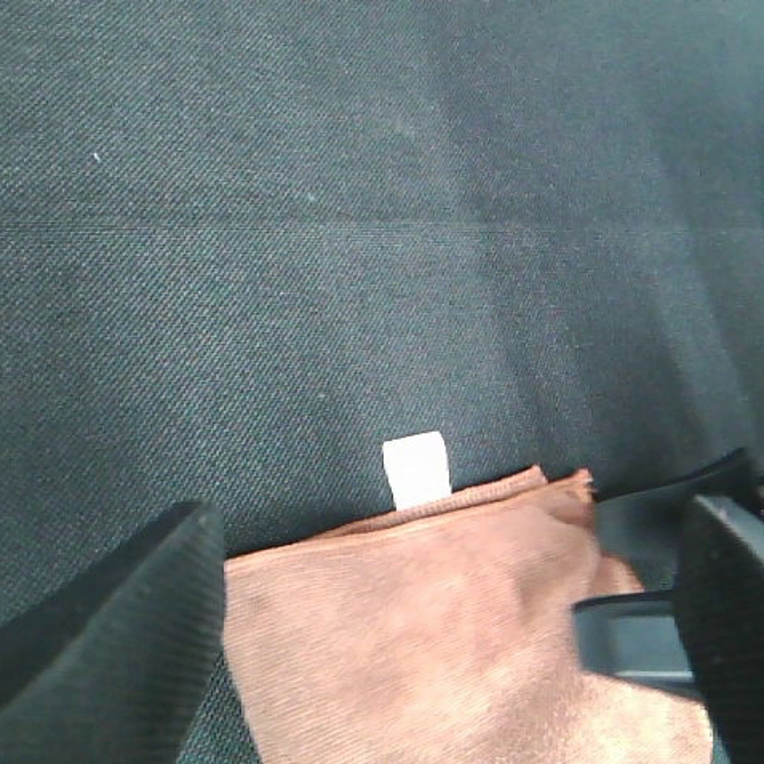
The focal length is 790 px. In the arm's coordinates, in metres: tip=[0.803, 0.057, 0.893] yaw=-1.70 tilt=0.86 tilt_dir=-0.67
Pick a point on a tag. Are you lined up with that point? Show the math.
Tag: at (416, 467)
Where the gripper would land, going straight down: (165, 593)
Gap right in the image ≈ 0.091 m
Gap up in the image ≈ 0.051 m
Image right, in the arm's axes = (cos(yaw), sin(yaw)) = (cos(-1.70), sin(-1.70)) = (-0.129, -0.992)
Image up, in the arm's axes = (-sin(yaw), cos(yaw)) = (0.992, -0.129)
Move = gap right × image right + gap up × image up = 0.091 × (-0.129, -0.992) + 0.051 × (0.992, -0.129) = (0.039, -0.097) m
Goal = tip + move = (0.803, 0.057) + (0.039, -0.097) = (0.842, -0.040) m
Distance to move = √(0.039² + (-0.097)²) = 0.105 m
Lined up (within 0.02 m)? 0.105 ≥ 0.02, so no
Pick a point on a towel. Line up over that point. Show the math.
Towel: at (440, 640)
Where the gripper would land, going straight down: (165, 593)
Gap right in the image ≈ 0.104 m
Gap up in the image ≈ -0.014 m
Image right, in the arm's axes = (cos(yaw), sin(yaw)) = (cos(-1.70), sin(-1.70)) = (-0.129, -0.992)
Image up, in the arm's axes = (-sin(yaw), cos(yaw)) = (0.992, -0.129)
Move = gap right × image right + gap up × image up = 0.104 × (-0.129, -0.992) + (-0.014) × (0.992, -0.129) = (-0.027, -0.101) m
Goal = tip + move = (0.803, 0.057) + (-0.027, -0.101) = (0.776, -0.044) m
Distance to move = √((-0.027)² + (-0.101)²) = 0.105 m
Lined up to begin with (within 0.02 m)? 0.105 ≥ 0.02, so no
